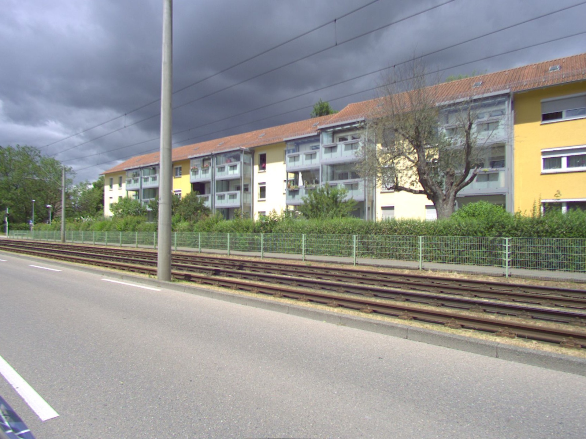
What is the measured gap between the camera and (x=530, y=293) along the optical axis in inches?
340

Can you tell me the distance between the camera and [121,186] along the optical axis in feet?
160

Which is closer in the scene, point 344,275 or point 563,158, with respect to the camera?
point 344,275

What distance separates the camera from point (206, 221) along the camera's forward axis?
76.0 ft

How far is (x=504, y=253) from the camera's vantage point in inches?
503

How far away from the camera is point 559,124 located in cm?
1928

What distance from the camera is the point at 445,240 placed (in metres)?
14.1

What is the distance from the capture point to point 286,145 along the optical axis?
31.9 metres

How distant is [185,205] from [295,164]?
9045 mm

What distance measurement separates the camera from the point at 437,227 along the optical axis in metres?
14.3

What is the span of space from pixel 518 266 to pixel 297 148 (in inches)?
835

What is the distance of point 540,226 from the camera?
12077 mm

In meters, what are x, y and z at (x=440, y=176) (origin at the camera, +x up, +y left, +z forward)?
(1.80, -6.39, 16.07)

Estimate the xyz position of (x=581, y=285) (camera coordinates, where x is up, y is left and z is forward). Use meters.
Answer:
(-1.61, -7.21, 9.36)

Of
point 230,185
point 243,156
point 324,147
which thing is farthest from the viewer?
point 230,185

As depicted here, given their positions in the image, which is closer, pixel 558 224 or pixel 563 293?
pixel 563 293

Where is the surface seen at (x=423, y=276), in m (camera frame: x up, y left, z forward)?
(-1.62, -3.80, 10.82)

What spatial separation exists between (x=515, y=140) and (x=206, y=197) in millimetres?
25321

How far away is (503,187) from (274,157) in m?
18.8

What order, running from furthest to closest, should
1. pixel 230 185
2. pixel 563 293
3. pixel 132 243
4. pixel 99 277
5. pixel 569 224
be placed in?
pixel 230 185, pixel 132 243, pixel 569 224, pixel 99 277, pixel 563 293

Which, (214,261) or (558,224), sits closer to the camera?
(558,224)

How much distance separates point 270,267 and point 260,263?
1218mm

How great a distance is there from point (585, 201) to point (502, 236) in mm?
9734
